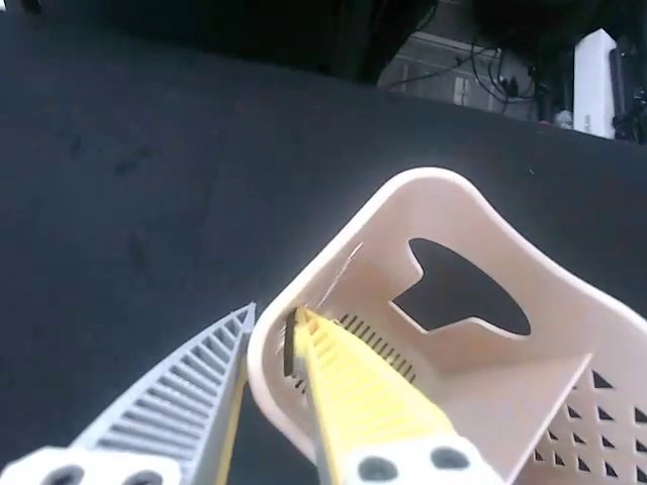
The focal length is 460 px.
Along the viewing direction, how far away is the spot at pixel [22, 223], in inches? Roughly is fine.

10 in

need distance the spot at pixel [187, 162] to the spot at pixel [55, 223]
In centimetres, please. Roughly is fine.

8 cm

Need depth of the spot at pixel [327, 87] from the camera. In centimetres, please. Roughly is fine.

28 cm

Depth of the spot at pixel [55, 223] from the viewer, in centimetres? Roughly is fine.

24 cm

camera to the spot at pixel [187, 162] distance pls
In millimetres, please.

259 mm

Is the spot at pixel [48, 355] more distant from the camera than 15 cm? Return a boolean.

True

